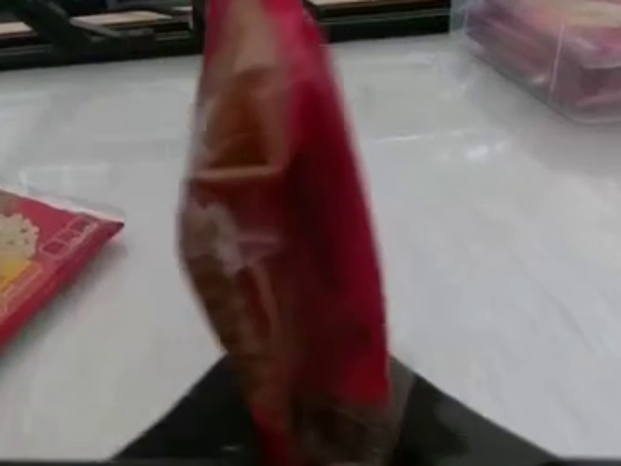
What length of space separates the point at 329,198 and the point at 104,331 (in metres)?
0.190

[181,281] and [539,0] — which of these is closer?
[181,281]

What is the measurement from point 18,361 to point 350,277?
0.194 metres

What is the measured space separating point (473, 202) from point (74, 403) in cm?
22.5

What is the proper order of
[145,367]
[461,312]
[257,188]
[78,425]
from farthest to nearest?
1. [461,312]
2. [145,367]
3. [78,425]
4. [257,188]

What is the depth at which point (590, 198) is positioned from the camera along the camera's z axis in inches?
12.50

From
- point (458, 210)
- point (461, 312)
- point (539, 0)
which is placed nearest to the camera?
point (461, 312)

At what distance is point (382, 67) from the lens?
0.475m

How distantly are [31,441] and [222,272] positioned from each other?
0.158 metres

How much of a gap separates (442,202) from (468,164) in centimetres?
4.7

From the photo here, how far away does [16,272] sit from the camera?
0.763 feet

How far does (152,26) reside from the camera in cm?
51.7

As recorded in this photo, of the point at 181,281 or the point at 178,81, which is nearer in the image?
the point at 181,281

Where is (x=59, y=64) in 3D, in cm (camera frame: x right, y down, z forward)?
(-22.8, -15.3, 48.2)

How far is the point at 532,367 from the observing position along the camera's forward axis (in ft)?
0.722

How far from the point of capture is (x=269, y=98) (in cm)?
6.1

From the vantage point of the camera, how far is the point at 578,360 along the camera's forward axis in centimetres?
22.4

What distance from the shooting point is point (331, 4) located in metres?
0.572

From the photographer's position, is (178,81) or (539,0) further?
(178,81)

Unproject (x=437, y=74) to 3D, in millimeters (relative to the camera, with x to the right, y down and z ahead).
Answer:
(99, -126, 463)

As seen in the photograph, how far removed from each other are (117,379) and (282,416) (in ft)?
0.514

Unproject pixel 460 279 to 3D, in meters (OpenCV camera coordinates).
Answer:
(0.066, 0.021, 0.260)

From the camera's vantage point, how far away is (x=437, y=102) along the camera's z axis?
16.54 inches
